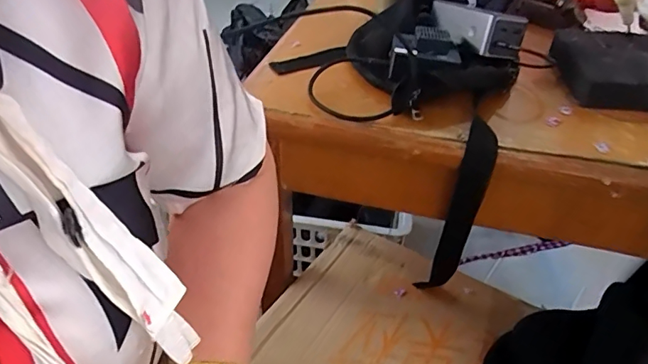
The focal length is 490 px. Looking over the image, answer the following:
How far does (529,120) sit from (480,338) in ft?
0.944

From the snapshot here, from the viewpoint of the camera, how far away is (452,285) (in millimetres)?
699

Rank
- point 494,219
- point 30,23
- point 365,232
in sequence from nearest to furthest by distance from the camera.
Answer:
1. point 30,23
2. point 494,219
3. point 365,232

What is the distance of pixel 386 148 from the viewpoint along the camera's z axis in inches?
19.45

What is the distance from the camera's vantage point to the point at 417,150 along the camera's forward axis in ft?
1.633

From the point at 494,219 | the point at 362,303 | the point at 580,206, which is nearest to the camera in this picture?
the point at 580,206

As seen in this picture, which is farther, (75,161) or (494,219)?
(494,219)

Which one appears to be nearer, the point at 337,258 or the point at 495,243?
the point at 337,258

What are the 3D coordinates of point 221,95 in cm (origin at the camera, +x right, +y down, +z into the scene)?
(-6.2, -5.2, 29.7)

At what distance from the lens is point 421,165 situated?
1.642 ft

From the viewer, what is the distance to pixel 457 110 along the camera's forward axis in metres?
0.517

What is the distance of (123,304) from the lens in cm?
20.3

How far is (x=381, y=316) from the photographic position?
0.668 metres

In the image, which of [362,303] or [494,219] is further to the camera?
[362,303]

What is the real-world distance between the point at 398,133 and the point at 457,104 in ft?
0.242

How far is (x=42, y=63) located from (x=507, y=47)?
0.484m

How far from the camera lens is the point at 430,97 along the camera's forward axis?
0.514m

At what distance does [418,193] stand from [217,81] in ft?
0.961

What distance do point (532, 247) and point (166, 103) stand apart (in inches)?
35.40

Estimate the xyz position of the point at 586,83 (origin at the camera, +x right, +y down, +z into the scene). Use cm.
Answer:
(28.2, -10.6, 53.0)

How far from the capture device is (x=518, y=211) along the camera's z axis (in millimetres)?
518

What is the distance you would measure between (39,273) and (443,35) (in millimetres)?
493

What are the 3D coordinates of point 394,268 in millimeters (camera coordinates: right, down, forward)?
(104, 127, 728)
